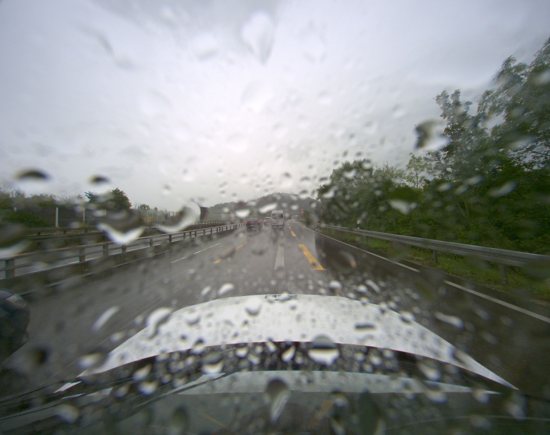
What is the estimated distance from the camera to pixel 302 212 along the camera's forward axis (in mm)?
54041

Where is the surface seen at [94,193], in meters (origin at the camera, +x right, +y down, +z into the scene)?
(-42.67, -5.12, 47.57)

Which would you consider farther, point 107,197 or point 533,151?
point 107,197

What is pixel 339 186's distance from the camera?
3668 centimetres

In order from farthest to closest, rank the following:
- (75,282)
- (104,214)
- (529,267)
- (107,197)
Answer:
1. (107,197)
2. (104,214)
3. (75,282)
4. (529,267)

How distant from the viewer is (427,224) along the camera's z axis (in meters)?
12.3

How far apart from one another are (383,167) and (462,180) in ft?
31.7

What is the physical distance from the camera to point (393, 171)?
17.0 m

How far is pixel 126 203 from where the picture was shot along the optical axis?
49661 mm

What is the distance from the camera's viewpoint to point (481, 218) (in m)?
8.54

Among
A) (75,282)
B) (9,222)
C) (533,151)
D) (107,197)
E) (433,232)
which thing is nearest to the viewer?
(75,282)

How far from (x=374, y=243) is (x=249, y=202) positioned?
4388 cm

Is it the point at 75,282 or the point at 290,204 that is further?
the point at 290,204

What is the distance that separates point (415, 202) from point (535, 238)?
763cm

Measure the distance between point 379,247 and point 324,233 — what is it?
35.6ft

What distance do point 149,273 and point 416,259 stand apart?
1038 cm

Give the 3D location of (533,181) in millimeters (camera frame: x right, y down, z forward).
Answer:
(8803, -1171, 7112)

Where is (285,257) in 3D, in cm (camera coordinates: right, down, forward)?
(27, 161, 811)

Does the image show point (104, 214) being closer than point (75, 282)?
No

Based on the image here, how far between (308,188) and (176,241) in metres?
45.0

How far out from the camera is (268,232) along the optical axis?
2892 centimetres

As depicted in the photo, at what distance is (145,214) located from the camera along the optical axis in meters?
51.2

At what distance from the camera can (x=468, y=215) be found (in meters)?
9.64
